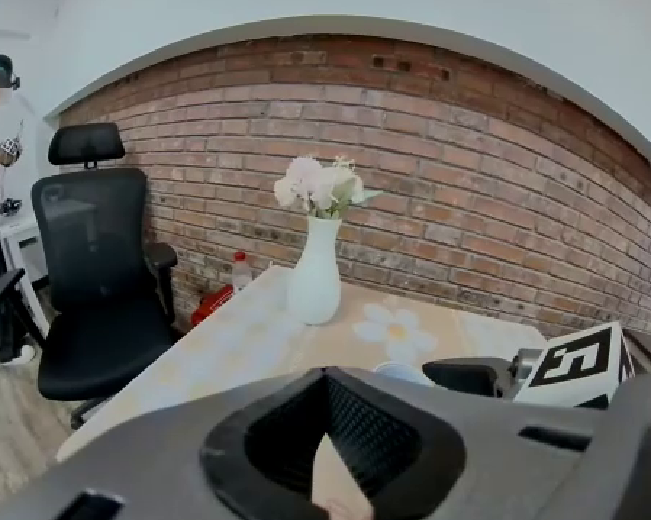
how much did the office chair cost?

can't tell from the photo

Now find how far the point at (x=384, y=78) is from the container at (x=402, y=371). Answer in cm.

71 centimeters

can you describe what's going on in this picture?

it's a wide, curved view from a gripper over a table with a floral-patterned cover, with a white vase of pale flowers standing on it. a black office chair sits to the left and a brick wall runs along the back. grey and black gripper parts fill the bottom, and there's a white block with a black square marker on the right.

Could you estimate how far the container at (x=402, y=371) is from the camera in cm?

23 centimeters

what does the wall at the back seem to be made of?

reddish-brown brick

